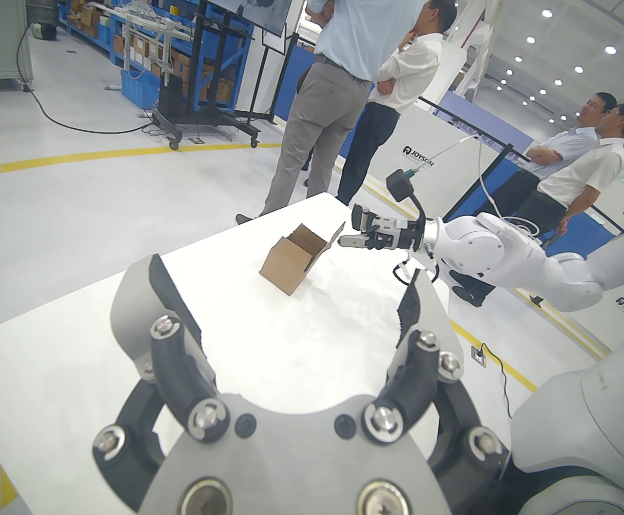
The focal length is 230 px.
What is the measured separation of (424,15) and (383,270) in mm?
1580

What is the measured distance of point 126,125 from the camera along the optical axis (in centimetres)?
192.7

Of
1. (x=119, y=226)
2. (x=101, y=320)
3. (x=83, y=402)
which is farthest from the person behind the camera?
(x=119, y=226)

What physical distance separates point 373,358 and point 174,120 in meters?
2.447

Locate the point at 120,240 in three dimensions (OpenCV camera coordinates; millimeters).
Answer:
(-879, -107, 1121)

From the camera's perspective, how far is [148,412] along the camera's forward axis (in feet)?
0.243

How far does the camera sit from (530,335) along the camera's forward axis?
6.904 feet

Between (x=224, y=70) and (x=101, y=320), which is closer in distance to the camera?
(x=101, y=320)

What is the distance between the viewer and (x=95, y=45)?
10.668ft

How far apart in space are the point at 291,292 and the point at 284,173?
94.5 cm

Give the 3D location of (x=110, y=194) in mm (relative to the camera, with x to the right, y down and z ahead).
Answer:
(-1085, -388, 1302)

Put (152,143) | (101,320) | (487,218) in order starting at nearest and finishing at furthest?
(101,320) < (487,218) < (152,143)

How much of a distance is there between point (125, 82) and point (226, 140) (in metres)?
1.179

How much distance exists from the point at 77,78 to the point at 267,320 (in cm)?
361.8

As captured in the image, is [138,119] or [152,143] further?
[138,119]

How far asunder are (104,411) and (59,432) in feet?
0.141

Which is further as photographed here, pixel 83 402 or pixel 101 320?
pixel 101 320

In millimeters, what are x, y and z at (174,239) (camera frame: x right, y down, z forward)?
(-675, -123, 1257)

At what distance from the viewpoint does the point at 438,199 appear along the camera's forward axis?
9.420 feet

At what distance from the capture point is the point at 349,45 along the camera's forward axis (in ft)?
2.941

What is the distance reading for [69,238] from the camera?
1.016 m

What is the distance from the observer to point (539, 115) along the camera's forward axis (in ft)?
13.473

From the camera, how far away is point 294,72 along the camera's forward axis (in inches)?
125.85
